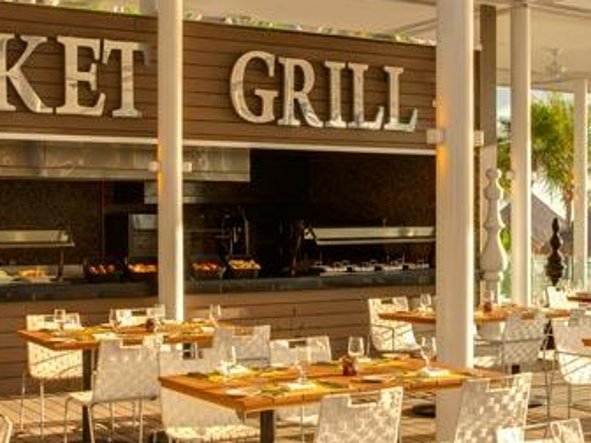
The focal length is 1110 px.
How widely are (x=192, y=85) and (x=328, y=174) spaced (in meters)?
3.30

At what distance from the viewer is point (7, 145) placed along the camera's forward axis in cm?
1133

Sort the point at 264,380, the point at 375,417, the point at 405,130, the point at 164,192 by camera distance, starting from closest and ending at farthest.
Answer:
1. the point at 375,417
2. the point at 264,380
3. the point at 164,192
4. the point at 405,130

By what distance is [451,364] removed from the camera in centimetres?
722

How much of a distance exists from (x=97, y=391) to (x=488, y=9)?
8260mm

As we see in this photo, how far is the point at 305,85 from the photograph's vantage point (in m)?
12.3

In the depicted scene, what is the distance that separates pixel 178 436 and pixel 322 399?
1332 millimetres

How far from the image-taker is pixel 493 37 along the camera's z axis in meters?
13.3

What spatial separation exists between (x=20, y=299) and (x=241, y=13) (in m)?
6.37

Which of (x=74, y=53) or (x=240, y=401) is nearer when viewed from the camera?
(x=240, y=401)

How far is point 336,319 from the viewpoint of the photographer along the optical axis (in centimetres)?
1219

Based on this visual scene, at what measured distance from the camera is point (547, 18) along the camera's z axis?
14337mm

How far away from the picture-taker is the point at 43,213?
42.0ft

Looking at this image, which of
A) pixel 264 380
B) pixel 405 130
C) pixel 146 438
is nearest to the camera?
pixel 264 380

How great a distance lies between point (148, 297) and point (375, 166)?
4.11m

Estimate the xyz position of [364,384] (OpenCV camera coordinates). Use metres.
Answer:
(0.36, 0.84, 5.73)

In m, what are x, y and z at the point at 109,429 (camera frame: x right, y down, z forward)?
(-1.35, 1.52, 8.27)

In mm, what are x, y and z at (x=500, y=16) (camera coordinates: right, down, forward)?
(2698, -2698, 14321)

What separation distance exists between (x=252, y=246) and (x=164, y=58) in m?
4.01

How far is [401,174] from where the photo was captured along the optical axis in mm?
13926

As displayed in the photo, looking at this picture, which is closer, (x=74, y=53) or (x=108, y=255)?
(x=74, y=53)

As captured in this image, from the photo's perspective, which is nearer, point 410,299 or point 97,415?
point 97,415

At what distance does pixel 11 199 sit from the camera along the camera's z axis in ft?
41.2
